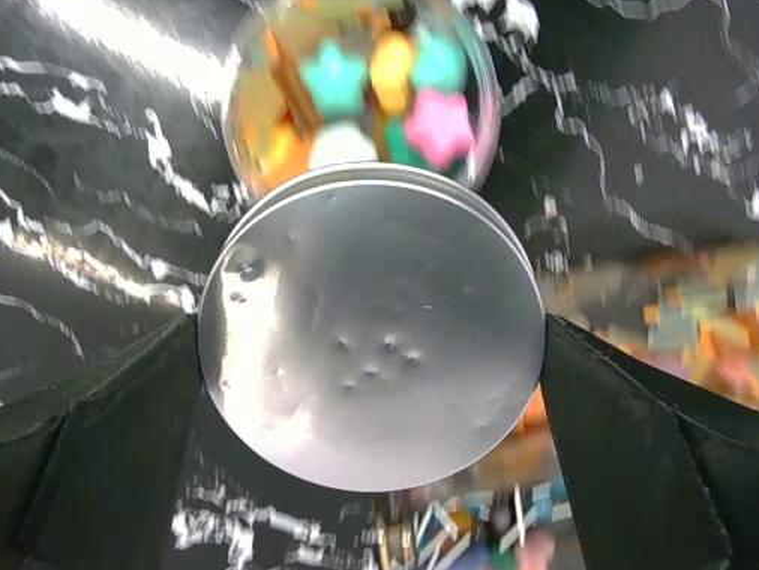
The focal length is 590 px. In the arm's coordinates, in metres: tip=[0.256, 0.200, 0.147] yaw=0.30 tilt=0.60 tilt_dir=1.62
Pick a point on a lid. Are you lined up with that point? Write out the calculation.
Lid: pixel (374, 318)
Going straight down, the gripper lands at: (370, 330)
Offset right in the image ~ -0.001 m
Offset up in the image ~ 0.008 m
Image right, in the arm's axes = (cos(yaw), sin(yaw)) = (cos(0.30), sin(0.30)) = (0.955, 0.296)
Image up, in the arm's axes = (-sin(yaw), cos(yaw)) = (-0.296, 0.955)
Move = offset right * image right + offset up * image up = -0.001 * (0.955, 0.296) + 0.008 * (-0.296, 0.955) = (-0.003, 0.007) m
Goal = tip + move = (0.256, 0.200) + (-0.003, 0.007) = (0.253, 0.207) m
Length of the move = sqrt((-0.003)**2 + 0.007**2) = 0.008 m
Lined up (within 0.02 m)? 0.008 < 0.02, so yes
